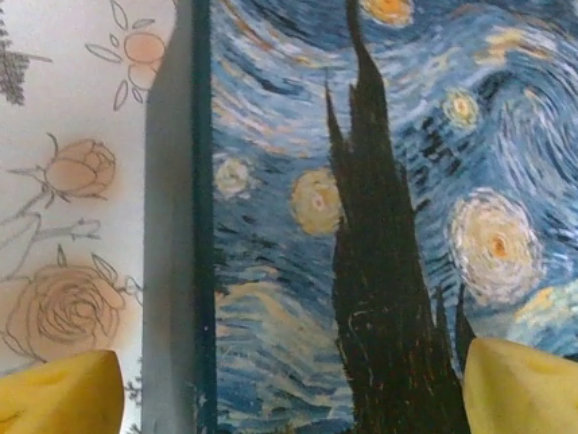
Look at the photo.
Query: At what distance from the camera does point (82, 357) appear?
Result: 8.9 cm
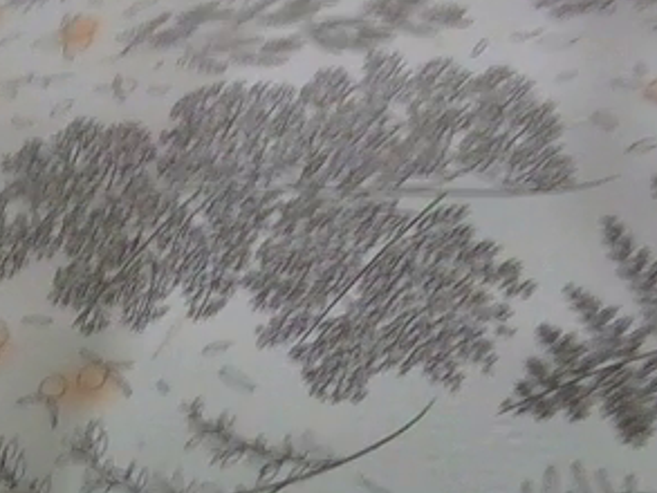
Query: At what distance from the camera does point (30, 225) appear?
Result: 22.5 cm
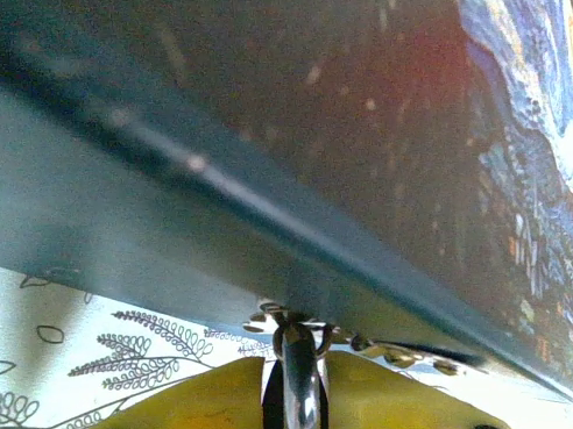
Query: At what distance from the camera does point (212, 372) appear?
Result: 8.3 cm
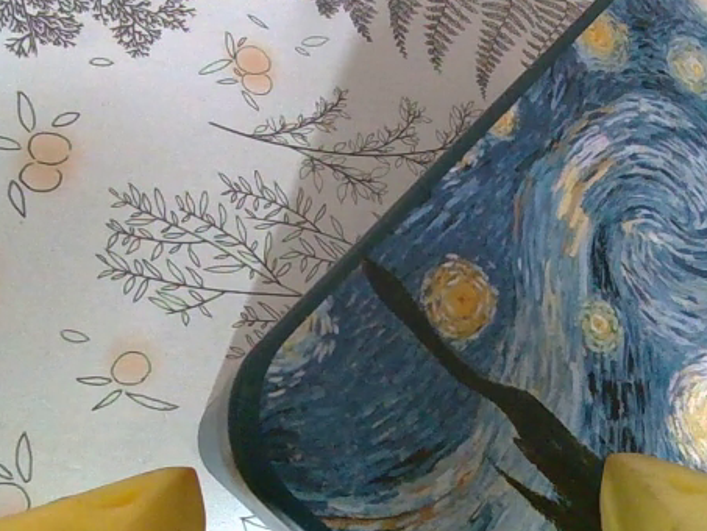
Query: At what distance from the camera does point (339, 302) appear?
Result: 9.3 cm
